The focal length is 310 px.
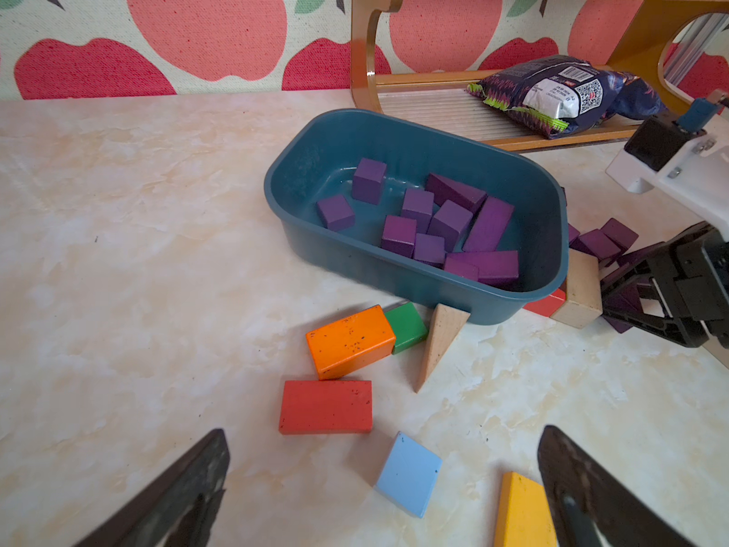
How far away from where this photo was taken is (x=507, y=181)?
282 mm

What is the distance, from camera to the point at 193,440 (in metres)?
0.206

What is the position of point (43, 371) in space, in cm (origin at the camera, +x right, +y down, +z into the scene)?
(-22.2, 6.3, 22.5)

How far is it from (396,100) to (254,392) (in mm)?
417

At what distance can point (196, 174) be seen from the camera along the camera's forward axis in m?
0.343

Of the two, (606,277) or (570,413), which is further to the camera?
(606,277)

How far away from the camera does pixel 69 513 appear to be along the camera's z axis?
18.5cm

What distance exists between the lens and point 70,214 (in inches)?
11.92

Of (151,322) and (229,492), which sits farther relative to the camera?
(151,322)

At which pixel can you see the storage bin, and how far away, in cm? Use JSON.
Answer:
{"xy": [279, 189], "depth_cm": 26.0}

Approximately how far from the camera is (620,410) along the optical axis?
0.227 metres

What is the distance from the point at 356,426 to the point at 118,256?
249mm

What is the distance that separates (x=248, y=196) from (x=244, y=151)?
0.246 feet

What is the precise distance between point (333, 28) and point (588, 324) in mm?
487

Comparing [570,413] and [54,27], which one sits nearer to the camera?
[570,413]

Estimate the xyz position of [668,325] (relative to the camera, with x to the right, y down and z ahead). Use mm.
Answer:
(215, 34, 206)

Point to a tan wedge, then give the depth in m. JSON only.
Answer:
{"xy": [440, 341], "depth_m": 0.219}

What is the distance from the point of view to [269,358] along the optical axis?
237mm

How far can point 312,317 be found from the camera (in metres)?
0.257
